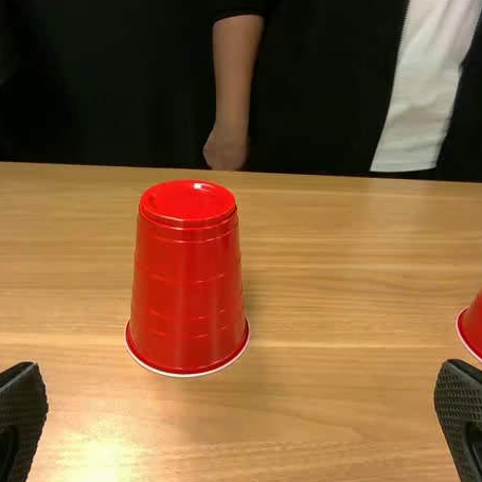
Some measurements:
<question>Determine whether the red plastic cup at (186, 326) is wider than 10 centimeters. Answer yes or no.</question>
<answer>No.</answer>
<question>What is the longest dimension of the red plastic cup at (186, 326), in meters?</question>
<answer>0.135 meters, roughly.</answer>
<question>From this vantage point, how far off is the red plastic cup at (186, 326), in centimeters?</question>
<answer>Roughly 27.4 centimeters from the viewpoint.</answer>
